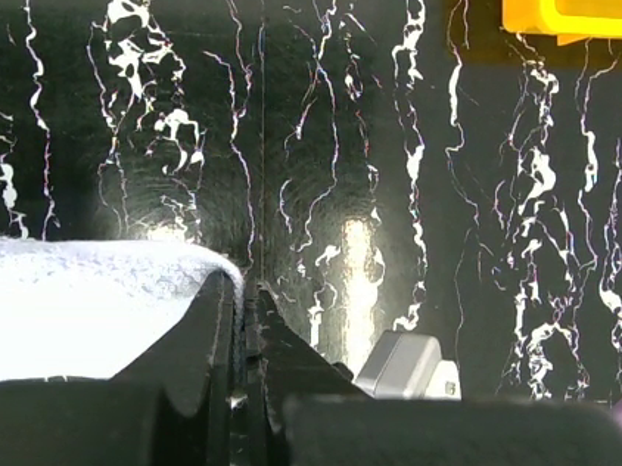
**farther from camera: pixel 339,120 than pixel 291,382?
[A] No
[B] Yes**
B

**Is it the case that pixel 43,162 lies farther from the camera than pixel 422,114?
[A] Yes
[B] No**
B

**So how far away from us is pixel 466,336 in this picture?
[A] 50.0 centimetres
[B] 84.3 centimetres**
A

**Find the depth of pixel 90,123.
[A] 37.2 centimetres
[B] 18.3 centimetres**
A

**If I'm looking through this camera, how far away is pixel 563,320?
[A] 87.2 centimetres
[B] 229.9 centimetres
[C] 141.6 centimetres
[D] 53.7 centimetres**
D

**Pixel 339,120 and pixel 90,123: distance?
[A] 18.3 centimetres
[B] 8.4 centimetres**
A

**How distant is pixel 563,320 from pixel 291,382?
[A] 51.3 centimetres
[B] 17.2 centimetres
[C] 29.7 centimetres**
A

